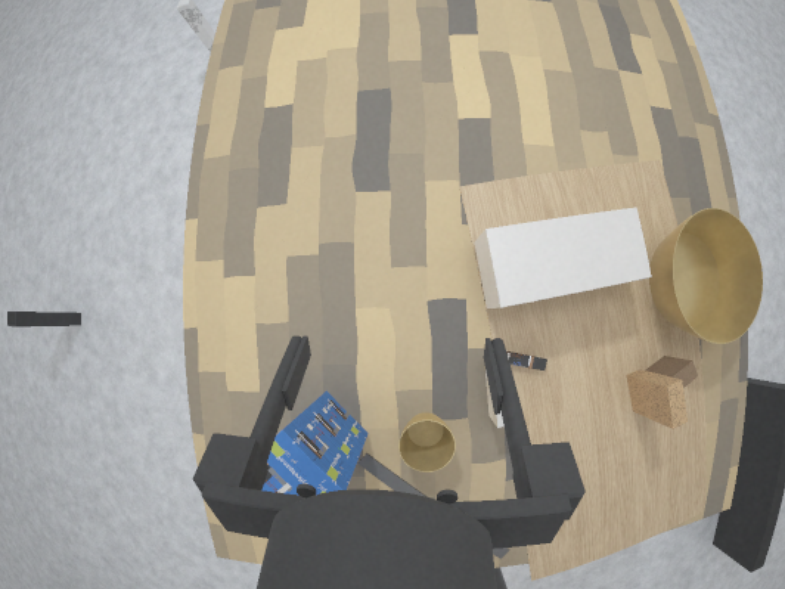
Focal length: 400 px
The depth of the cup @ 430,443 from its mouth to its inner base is 5.9 centimetres.
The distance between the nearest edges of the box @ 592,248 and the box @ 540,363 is 5.2 centimetres.
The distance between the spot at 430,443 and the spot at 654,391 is 26.8 centimetres.
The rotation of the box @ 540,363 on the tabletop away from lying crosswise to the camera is 13 degrees.
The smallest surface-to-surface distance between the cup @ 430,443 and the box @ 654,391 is 23.2 centimetres.
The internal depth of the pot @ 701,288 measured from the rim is 7.4 centimetres.
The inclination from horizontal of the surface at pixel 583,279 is 0 degrees.
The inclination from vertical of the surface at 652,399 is 0 degrees.
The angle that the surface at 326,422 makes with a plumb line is 0 degrees.
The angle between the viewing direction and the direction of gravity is 4 degrees.
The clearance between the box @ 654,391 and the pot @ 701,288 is 5.8 centimetres.
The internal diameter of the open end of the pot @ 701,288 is 16.3 centimetres.
